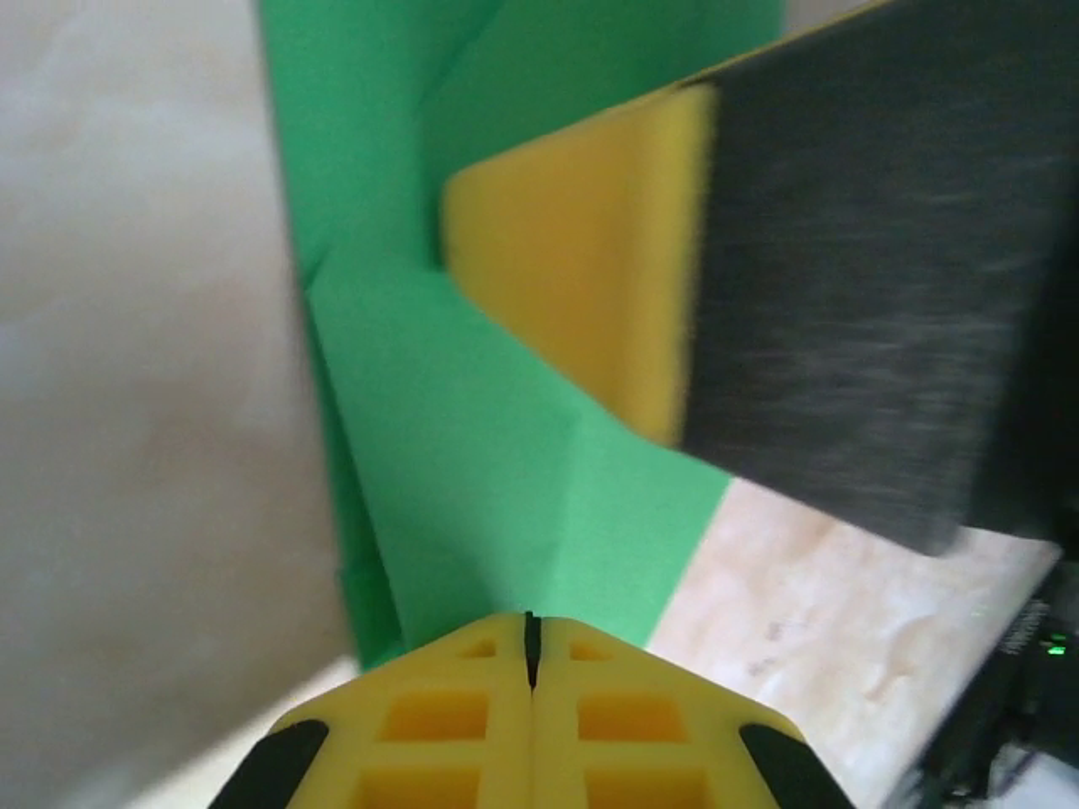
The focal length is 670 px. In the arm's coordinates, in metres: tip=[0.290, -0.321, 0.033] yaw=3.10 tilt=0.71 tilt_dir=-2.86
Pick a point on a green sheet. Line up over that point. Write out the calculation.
Green sheet: pixel (493, 492)
Going straight down, the gripper lands at: (465, 601)
Offset right in the image ≈ 0.005 m
Offset up in the image ≈ 0.017 m
Image right, in the arm's axes = (cos(yaw), sin(yaw)) = (cos(3.10), sin(3.10)) = (-0.999, 0.042)
Image up, in the arm's axes = (-sin(yaw), cos(yaw)) = (-0.042, -0.999)
Move = offset right * image right + offset up * image up = 0.005 * (-0.999, 0.042) + 0.017 * (-0.042, -0.999) = (-0.006, -0.017) m
Goal = tip + move = (0.290, -0.321) + (-0.006, -0.017) = (0.284, -0.338) m
Distance to move = sqrt((-0.006)^2 + (-0.017)^2) = 0.018 m
Lined up to begin with (within 0.02 m)? 0.018 < 0.02, so yes
